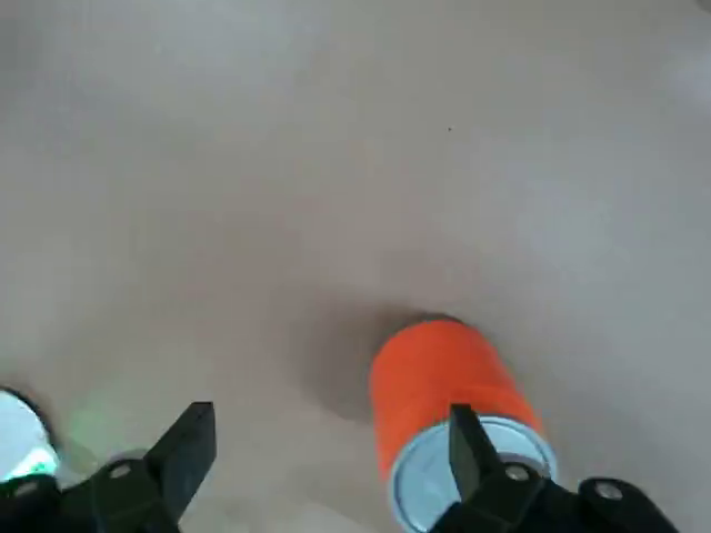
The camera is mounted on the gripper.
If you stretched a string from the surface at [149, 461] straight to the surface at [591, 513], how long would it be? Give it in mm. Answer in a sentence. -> The segment joining the surface at [149, 461] and the surface at [591, 513] has a length of 101 millimeters.
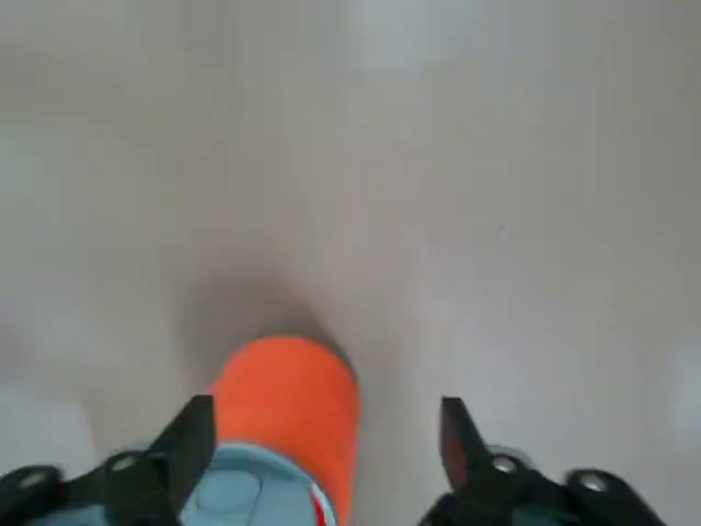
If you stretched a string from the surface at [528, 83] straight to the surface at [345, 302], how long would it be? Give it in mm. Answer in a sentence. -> The segment joining the surface at [528, 83] and the surface at [345, 302] has a length of 332 millimeters.
